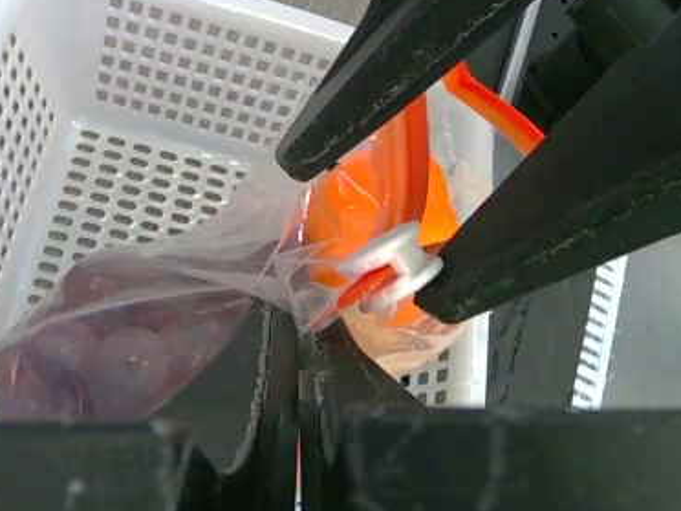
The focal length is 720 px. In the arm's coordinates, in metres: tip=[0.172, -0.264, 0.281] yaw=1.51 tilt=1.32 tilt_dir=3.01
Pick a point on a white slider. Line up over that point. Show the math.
White slider: at (396, 250)
Spot straight below the gripper: (294, 300)
Gap right in the picture: about 0.006 m
Gap up in the picture: about -0.004 m
Picture right, in the arm's axes = (cos(yaw), sin(yaw)) = (cos(1.51), sin(1.51)) = (0.061, 0.998)
Picture up, in the arm's axes = (-sin(yaw), cos(yaw)) = (-0.998, 0.061)
Move = gap right * picture right + gap up * picture up = 0.006 * (0.061, 0.998) + (-0.004) * (-0.998, 0.061) = (0.004, 0.006) m
Target = tip + move = (0.172, -0.264) + (0.004, 0.006) = (0.176, -0.258) m
Distance to move = sqrt(0.004^2 + 0.006^2) = 0.007 m
Lined up to begin with (within 0.02 m)? 0.007 < 0.02, so yes
